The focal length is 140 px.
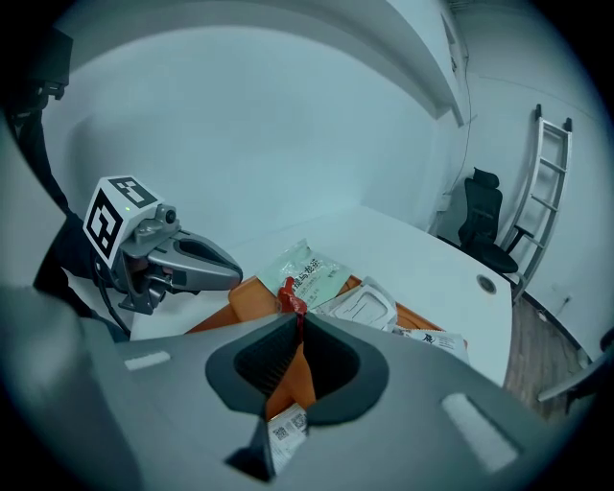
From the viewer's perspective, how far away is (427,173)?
3.143ft

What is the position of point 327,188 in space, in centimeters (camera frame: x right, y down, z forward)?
(7.7, -18.0, 47.0)

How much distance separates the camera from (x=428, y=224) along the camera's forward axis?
4.094ft

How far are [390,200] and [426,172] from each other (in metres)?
0.66

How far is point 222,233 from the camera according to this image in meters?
0.34

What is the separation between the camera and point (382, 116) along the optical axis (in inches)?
17.40

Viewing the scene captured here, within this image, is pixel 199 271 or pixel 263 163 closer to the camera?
pixel 199 271

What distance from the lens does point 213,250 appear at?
0.576ft

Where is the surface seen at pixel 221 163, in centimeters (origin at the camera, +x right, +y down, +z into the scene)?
(-18.4, -17.2, 27.2)

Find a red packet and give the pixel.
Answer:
(286, 290)

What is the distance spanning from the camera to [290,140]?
32.9 cm

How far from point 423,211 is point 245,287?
62.67 inches

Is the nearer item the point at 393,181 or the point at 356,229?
the point at 356,229

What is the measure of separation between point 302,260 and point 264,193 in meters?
0.25

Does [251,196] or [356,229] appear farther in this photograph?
[356,229]

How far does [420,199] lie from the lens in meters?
1.10

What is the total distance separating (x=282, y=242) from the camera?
39.0cm

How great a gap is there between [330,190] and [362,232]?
0.18 metres
